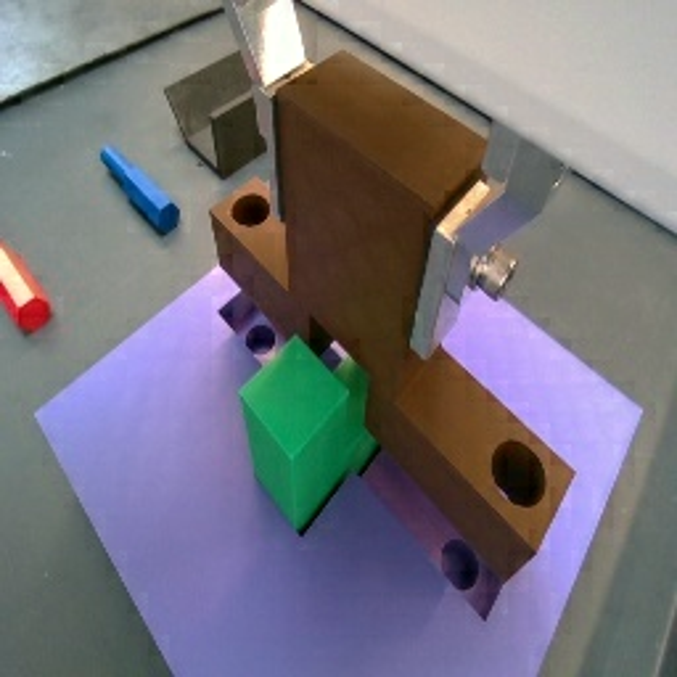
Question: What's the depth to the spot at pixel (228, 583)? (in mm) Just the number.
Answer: 176

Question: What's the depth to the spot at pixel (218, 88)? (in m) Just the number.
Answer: 0.43

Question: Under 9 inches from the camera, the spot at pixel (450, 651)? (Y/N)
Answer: Y.

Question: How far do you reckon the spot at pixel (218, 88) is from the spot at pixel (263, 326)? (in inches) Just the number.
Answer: 10

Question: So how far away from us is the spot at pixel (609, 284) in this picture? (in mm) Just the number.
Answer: 344

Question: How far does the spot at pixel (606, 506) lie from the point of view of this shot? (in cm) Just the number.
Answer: 25

